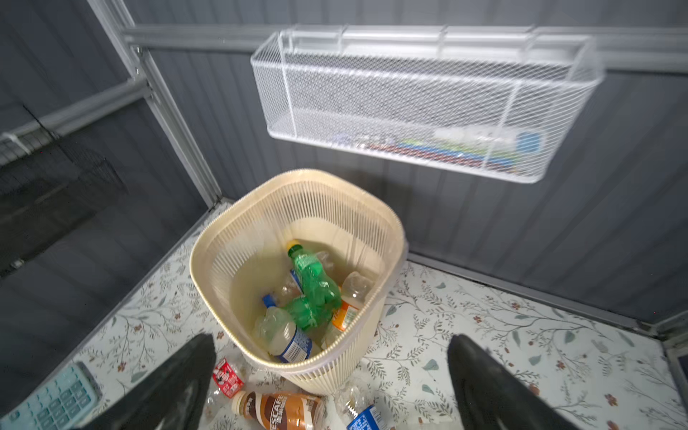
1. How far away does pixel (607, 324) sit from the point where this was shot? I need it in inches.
~19.1 inches
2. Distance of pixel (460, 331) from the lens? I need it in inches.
~19.7 inches
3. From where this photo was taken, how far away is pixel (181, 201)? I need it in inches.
~30.7 inches
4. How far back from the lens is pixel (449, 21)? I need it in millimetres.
~314 millimetres
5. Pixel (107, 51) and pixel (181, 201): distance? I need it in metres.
~0.391 metres
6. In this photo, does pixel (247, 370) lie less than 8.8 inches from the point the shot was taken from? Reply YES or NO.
NO
